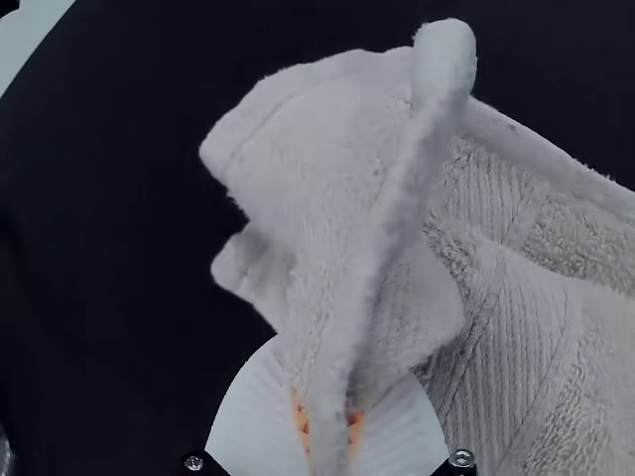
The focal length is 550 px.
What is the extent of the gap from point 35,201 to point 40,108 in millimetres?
85

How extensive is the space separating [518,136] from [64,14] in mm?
391

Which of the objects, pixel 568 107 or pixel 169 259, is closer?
pixel 568 107

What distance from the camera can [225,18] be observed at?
275 mm

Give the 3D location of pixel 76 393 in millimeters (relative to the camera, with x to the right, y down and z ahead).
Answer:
(-123, 71, 236)

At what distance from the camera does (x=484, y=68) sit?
0.200 meters

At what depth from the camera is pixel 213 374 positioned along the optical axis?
0.676 ft

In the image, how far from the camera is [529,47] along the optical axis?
19.4cm

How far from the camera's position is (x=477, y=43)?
205mm

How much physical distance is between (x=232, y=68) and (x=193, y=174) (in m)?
0.059

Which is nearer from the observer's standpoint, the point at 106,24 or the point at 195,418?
the point at 195,418

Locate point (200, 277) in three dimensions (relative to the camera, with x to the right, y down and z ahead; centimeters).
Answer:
(-5.2, 1.1, 22.4)

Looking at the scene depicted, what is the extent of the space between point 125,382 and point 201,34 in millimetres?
190

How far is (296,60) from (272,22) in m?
0.036

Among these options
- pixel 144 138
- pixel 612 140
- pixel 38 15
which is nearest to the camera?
pixel 612 140

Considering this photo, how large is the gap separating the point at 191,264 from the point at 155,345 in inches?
1.54

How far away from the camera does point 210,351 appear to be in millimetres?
210

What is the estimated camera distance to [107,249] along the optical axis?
255mm

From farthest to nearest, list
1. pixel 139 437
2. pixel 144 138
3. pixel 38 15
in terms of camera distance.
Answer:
1. pixel 38 15
2. pixel 144 138
3. pixel 139 437

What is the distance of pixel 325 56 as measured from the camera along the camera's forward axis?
0.771 ft

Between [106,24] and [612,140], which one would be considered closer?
[612,140]

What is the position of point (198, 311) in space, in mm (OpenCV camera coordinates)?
(-52, 25, 218)

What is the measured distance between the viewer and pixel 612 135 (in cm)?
17.0
